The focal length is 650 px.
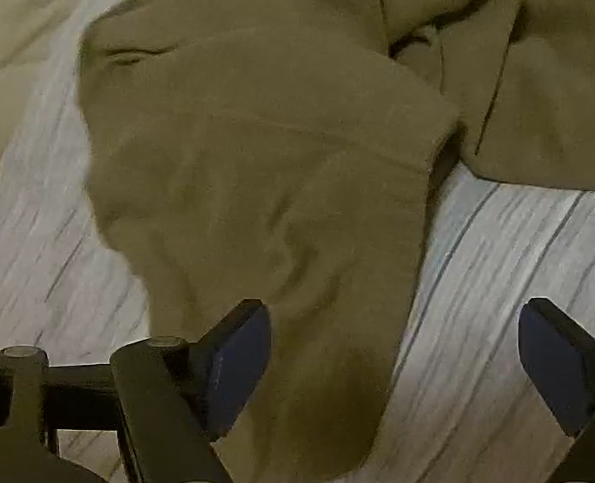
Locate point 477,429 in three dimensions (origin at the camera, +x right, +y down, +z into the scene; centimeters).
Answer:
(6.2, 6.8, 22.1)

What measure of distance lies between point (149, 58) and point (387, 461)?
0.224 m

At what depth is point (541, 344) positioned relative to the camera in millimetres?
116

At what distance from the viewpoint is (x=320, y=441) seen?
0.844 feet

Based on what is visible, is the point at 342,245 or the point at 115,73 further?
the point at 115,73

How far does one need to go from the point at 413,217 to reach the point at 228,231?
0.080 m

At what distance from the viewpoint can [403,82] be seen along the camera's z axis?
245 millimetres

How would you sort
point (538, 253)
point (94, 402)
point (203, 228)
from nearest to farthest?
point (94, 402)
point (538, 253)
point (203, 228)

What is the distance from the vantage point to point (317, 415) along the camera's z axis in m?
0.260

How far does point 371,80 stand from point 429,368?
112mm

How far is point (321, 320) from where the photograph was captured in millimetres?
263

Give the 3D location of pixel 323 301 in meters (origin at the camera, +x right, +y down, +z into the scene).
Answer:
(0.010, 0.024, 0.263)

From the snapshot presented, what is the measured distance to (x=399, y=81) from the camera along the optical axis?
0.805 feet

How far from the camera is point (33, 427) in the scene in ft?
0.242

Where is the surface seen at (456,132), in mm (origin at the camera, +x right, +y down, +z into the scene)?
(61, -42, 246)

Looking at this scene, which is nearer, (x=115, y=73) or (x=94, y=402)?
(x=94, y=402)

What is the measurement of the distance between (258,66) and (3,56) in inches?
15.94

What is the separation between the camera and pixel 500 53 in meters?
0.242

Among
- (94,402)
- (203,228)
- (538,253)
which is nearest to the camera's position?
(94,402)

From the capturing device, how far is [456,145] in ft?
0.817

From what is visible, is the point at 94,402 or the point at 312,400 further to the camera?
the point at 312,400

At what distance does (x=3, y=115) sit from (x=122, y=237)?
337 mm

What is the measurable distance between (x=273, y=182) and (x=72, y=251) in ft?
0.619
